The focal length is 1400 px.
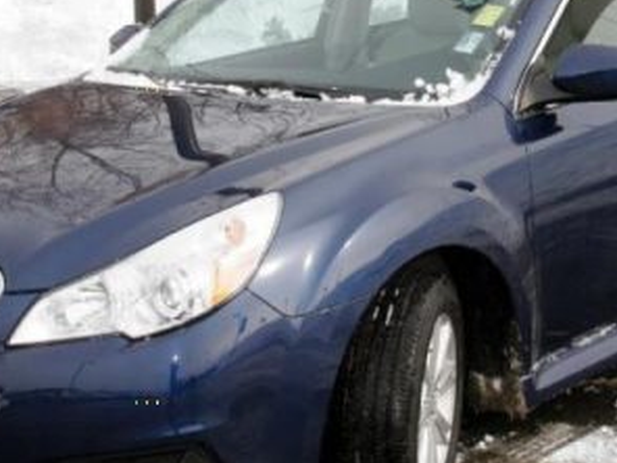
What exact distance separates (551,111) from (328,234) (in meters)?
0.99

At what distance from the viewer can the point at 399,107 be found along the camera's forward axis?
149 inches

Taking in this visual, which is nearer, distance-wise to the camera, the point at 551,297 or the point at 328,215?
the point at 328,215

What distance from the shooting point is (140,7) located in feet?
32.9

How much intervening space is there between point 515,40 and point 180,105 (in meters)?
0.98

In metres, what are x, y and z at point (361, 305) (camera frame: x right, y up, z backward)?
(0.12, -0.17, -3.22)

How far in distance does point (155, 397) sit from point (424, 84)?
1.37 m

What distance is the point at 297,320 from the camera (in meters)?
3.10

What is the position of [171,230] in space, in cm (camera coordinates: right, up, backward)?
(-30, 0, -310)

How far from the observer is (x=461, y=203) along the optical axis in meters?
3.51

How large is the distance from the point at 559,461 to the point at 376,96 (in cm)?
116

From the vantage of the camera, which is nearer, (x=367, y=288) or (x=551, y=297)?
(x=367, y=288)

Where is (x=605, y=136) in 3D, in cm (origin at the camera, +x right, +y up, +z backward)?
(86, 27, -400)

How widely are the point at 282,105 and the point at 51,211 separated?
90 centimetres

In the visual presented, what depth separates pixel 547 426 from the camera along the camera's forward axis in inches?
167

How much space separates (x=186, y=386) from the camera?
2977 mm

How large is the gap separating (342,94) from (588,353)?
1.03 meters

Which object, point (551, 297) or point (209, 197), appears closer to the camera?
point (209, 197)

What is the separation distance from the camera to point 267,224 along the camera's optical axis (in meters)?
3.16

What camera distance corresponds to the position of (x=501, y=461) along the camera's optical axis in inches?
158

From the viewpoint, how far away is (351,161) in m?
3.39
